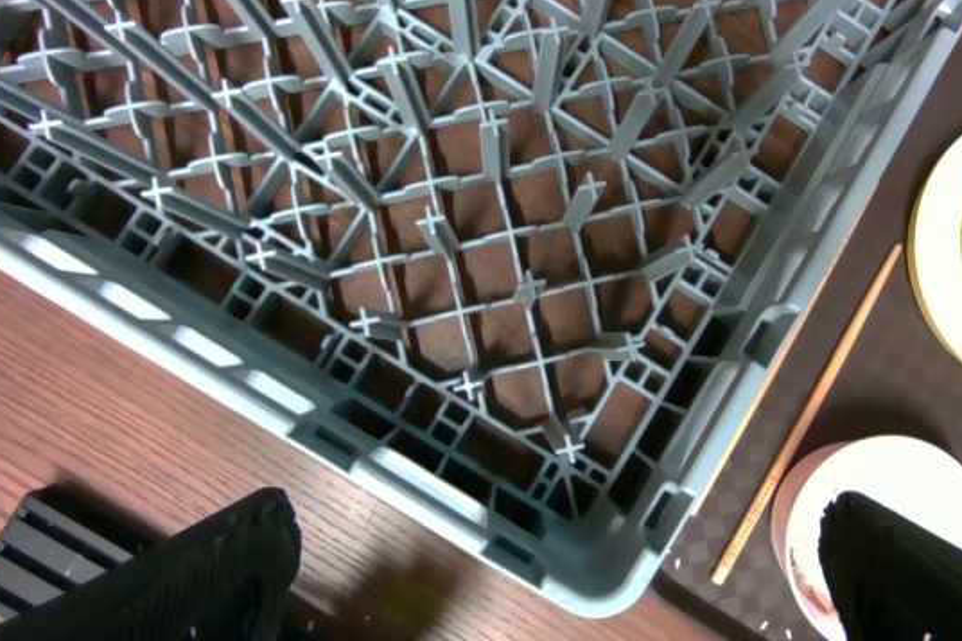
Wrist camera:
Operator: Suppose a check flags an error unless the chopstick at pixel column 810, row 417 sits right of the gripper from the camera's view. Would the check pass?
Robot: yes
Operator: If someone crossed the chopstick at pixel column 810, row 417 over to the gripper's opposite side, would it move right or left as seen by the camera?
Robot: left
